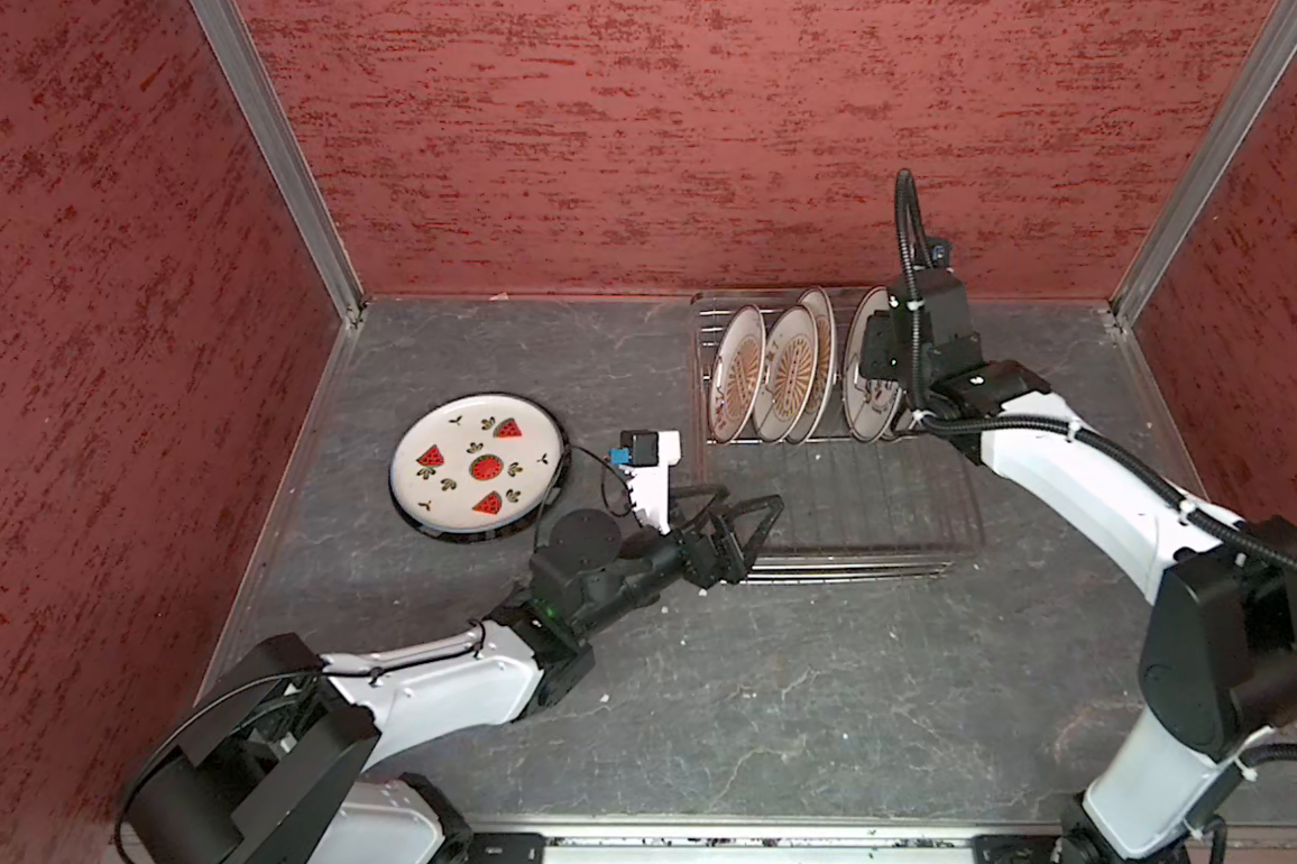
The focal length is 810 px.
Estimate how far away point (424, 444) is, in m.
1.03
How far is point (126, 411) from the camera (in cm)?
79.0
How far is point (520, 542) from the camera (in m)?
0.98
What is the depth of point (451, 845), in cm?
66.1
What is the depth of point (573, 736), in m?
0.84
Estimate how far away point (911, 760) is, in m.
0.83
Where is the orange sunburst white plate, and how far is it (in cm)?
(735, 380), 109.3 cm
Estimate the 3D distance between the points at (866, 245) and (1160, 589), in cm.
78.1
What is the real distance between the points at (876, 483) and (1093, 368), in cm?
41.9
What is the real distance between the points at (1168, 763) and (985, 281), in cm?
82.5
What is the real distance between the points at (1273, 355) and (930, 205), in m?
0.46
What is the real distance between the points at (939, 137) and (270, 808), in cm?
99.1
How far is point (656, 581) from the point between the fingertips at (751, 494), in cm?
13.4
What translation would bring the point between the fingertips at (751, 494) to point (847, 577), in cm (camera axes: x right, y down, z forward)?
12.1, 11.8, 15.2
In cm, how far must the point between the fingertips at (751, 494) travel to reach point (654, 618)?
23.1
